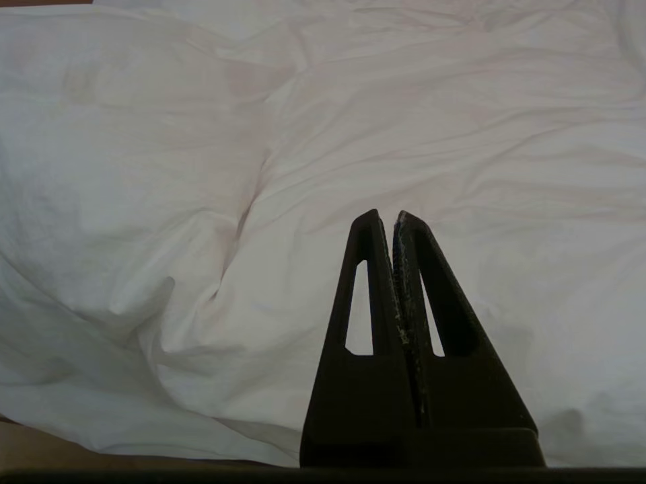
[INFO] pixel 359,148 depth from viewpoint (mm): 498
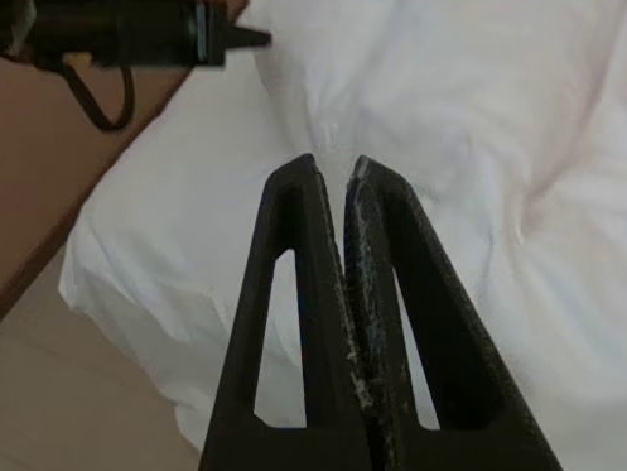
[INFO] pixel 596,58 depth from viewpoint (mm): 560
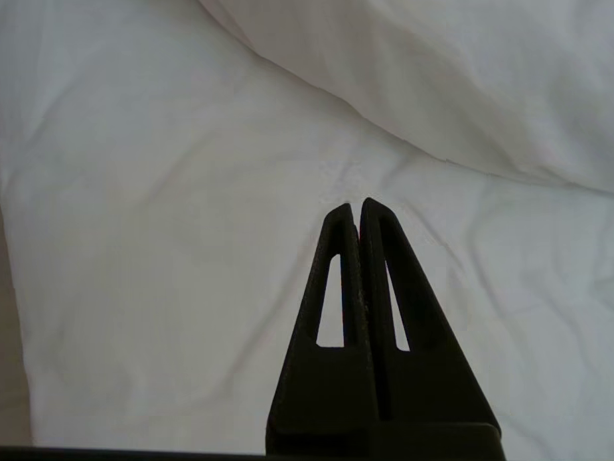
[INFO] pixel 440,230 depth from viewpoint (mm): 304
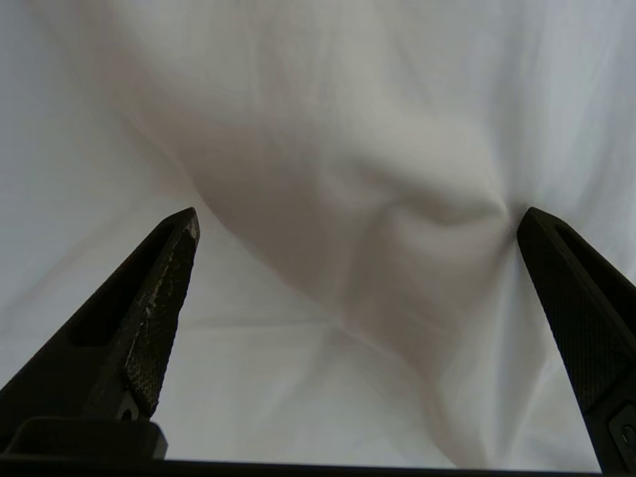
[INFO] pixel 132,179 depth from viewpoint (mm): 174
